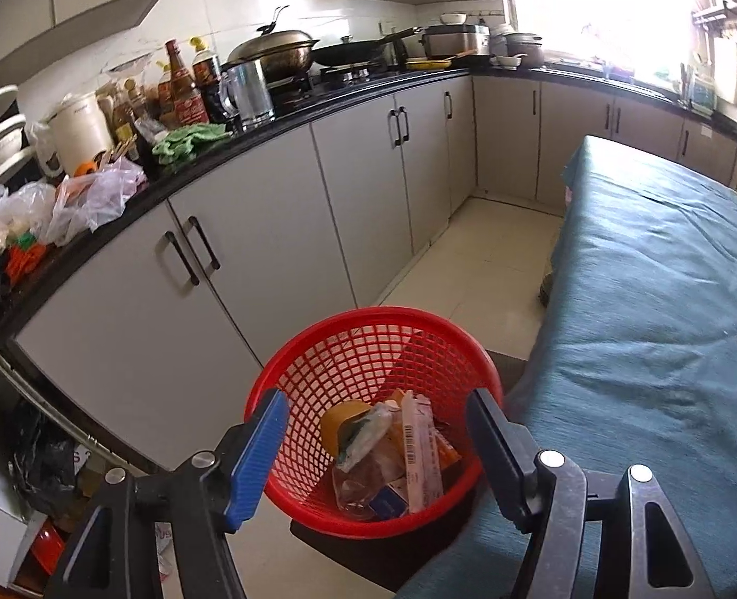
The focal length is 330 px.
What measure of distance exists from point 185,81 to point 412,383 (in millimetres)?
804

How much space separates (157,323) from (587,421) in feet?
2.183

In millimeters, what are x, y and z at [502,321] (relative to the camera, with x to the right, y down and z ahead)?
(477, 76, 1090)

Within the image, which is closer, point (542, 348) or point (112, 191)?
point (542, 348)

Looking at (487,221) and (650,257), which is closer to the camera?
(650,257)

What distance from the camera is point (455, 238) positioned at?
1.482 meters

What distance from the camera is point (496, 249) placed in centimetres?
138.7

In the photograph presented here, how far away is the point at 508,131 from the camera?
138.7 cm

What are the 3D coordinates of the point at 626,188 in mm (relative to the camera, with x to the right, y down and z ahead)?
(334, -148, 308)

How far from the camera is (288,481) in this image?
0.233 m

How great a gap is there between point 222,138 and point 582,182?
65.8cm

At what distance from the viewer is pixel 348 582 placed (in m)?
0.577

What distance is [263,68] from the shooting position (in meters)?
0.762

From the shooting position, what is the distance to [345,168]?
2.790 feet

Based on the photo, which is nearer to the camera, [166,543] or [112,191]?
[112,191]

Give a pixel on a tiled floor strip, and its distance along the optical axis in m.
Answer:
(476, 252), 1.386 m

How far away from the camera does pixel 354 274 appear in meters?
1.050

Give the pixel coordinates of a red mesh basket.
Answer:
[295,380]

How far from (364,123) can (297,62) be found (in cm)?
30.7
